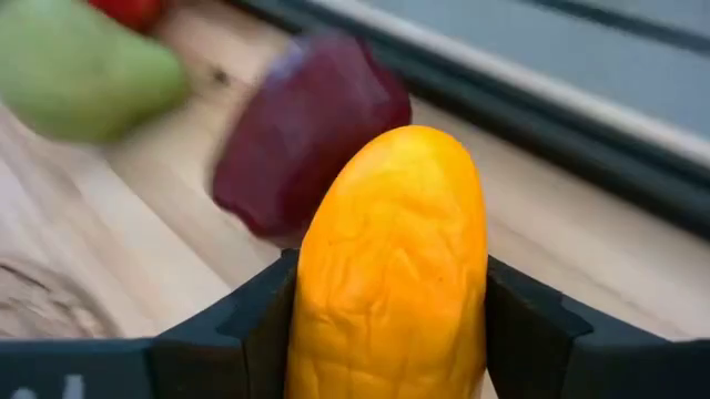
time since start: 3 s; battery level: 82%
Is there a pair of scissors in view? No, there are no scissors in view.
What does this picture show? It shows a gripper's dark jaws around a yellow-orange, fruit-like object, with other fruit-like objects on a pale wood-look surface behind it.
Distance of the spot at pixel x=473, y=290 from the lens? 80 millimetres
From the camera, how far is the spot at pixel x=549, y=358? 66 millimetres
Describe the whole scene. A bright yellow-orange, fruit-like object sits between the dark jaws of a gripper in the foreground. Behind it, on a pale wood-look surface, are a dark purplish-red object, a green one and part of a red one, with something brown and round at the left edge. A grey item with a dark border runs across the upper right.
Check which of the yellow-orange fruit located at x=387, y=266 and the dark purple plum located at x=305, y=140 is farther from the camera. the dark purple plum
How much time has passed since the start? 3 seconds have passed since the start.
